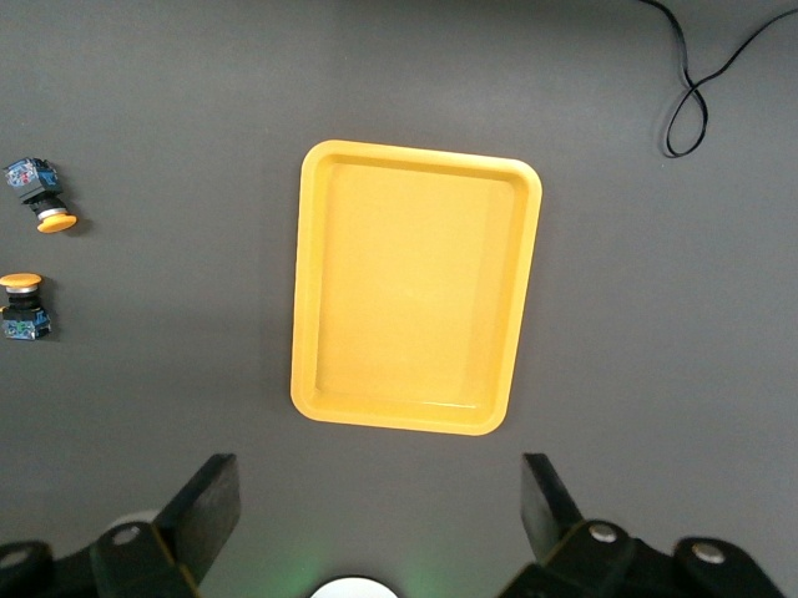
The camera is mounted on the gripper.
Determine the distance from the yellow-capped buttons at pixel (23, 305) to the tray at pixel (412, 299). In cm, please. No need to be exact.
47
